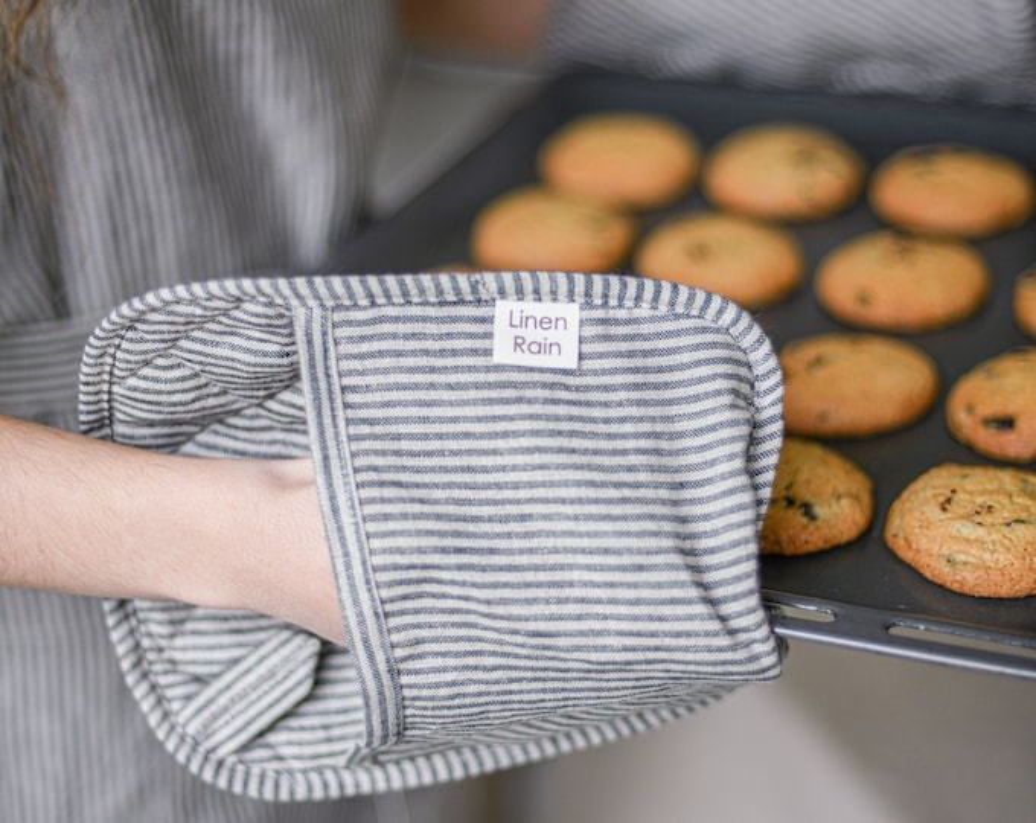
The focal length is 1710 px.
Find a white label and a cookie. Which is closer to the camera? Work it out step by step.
White label: pixel (537, 334), depth ≈ 52.7 cm
Cookie: pixel (902, 282), depth ≈ 73.2 cm
Depths: 52.7 < 73.2
Answer: white label
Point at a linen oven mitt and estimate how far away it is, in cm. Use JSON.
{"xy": [453, 517], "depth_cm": 52.2}
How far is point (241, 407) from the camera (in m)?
0.580
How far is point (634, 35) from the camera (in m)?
0.842
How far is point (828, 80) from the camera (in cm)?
82.6
